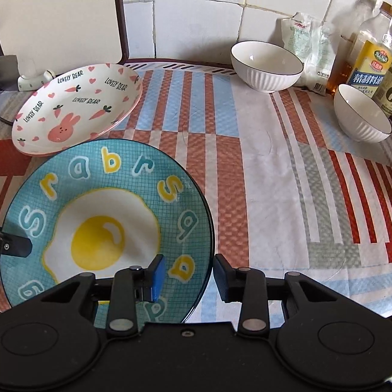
I want to know how far point (146, 46) is from the camera.
Approximately 35.2cm
I want to know how far point (315, 134) is from the camera.
Approximately 30.1cm
I want to know how far point (306, 94) is from the camera.
Approximately 35.1cm
I want to know how far point (187, 169) is from the camera.
Approximately 24.7cm
I want to know how far point (28, 78) is from the camera.
Approximately 30.8cm
